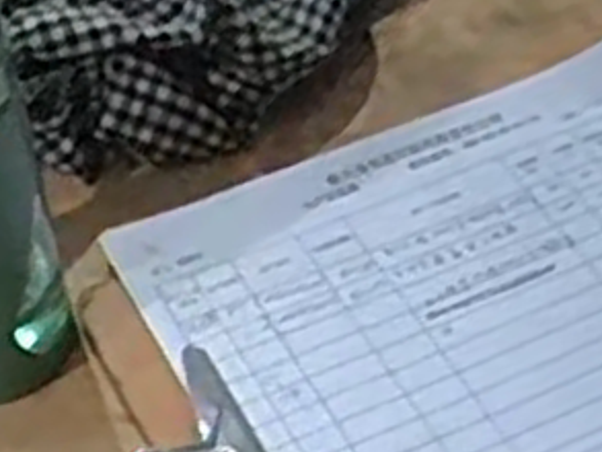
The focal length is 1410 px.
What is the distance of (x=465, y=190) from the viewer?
62.7 centimetres

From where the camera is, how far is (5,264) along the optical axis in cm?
50.6

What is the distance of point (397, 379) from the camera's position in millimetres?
567

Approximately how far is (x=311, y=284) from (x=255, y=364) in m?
0.049

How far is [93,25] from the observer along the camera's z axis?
615 millimetres

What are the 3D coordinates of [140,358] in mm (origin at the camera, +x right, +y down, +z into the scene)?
(-65, 54, 571)

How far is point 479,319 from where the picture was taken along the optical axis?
1.917 feet

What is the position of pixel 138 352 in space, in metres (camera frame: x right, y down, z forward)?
(-0.066, 0.052, 0.573)

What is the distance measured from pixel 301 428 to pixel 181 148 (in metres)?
0.158

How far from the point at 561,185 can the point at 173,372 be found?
0.196 meters

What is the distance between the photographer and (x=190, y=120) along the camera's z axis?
638 millimetres

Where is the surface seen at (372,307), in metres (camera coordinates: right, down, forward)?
(0.029, 0.034, 0.588)

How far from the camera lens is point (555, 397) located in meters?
0.563

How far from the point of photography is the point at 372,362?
1.876 ft

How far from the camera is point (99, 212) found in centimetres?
62.8
